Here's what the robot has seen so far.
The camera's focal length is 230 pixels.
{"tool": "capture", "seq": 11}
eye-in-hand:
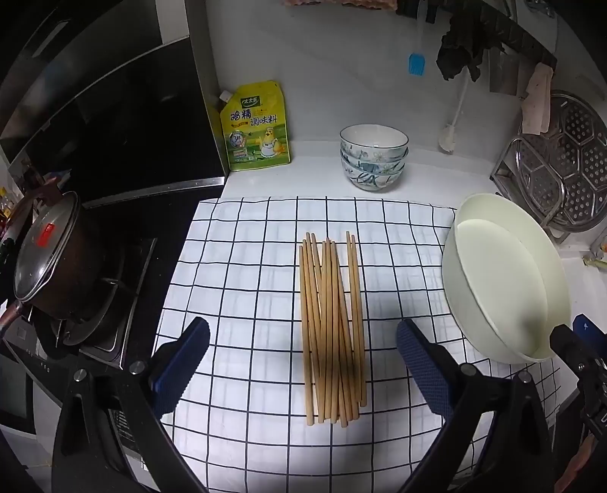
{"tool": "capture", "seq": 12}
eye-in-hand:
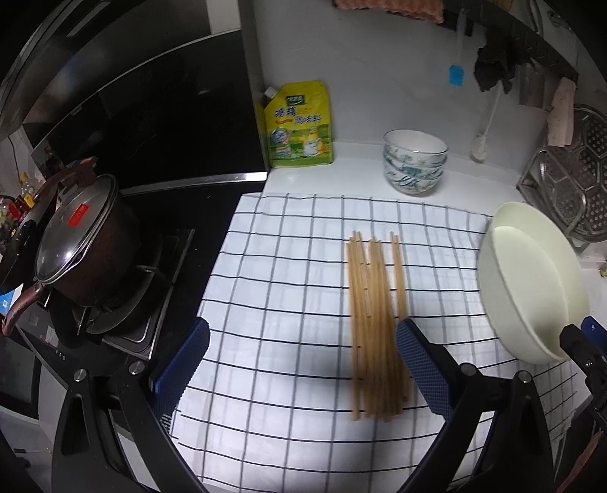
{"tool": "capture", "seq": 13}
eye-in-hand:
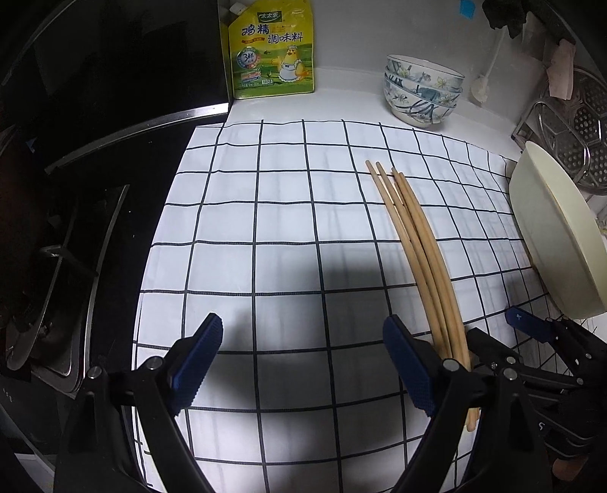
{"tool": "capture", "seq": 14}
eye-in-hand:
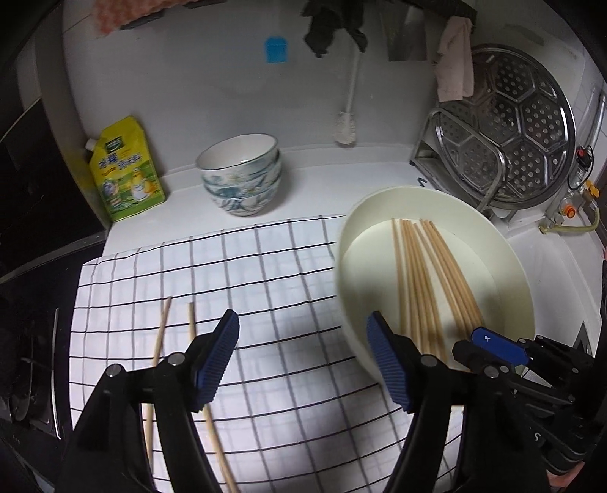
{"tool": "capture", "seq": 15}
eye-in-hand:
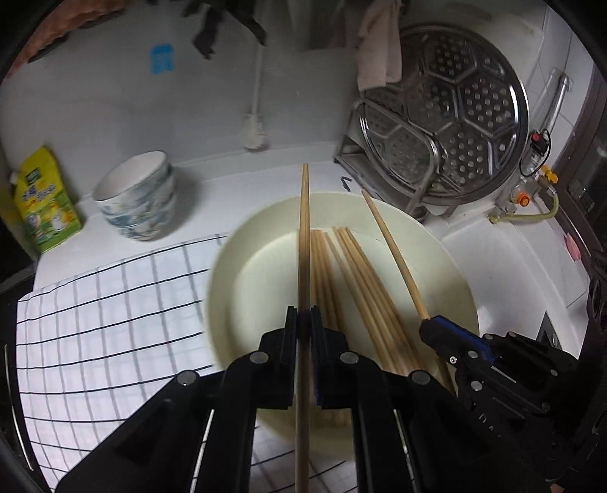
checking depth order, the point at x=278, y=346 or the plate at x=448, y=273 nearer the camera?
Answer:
the point at x=278, y=346
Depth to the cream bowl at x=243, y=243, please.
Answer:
approx. 24.0 centimetres
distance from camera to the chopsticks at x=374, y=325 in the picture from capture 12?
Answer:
approx. 26.2 centimetres
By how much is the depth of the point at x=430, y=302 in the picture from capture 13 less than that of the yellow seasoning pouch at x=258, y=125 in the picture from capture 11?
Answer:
23.4 centimetres
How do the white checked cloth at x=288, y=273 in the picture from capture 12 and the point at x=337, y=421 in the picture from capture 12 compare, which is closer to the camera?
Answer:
the point at x=337, y=421 in the picture from capture 12
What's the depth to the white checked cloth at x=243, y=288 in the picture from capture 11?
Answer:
approx. 29.9 centimetres
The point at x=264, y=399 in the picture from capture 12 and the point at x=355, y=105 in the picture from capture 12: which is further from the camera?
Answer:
the point at x=355, y=105 in the picture from capture 12
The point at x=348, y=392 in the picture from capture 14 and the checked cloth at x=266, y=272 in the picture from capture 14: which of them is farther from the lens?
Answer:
the checked cloth at x=266, y=272 in the picture from capture 14
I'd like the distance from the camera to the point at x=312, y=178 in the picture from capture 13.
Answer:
approx. 20.4 centimetres
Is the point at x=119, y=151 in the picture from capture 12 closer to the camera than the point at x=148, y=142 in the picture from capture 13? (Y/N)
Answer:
N
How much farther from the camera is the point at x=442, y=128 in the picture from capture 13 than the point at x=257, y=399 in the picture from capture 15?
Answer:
22.8 centimetres
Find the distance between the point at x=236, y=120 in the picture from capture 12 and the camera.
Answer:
approx. 34.1 centimetres
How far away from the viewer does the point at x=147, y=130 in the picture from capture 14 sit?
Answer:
approx. 28.1 centimetres
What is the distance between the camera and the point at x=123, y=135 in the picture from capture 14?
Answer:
approx. 26.1 centimetres
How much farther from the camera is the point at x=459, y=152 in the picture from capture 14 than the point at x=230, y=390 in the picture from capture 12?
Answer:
11.5 centimetres
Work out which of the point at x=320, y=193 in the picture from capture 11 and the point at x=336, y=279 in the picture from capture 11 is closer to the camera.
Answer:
the point at x=336, y=279 in the picture from capture 11
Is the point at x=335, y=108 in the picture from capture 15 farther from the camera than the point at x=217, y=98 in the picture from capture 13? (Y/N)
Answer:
Y
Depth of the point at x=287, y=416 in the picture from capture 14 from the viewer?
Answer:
approx. 19.3 centimetres
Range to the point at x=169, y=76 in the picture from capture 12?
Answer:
approx. 25.3 centimetres
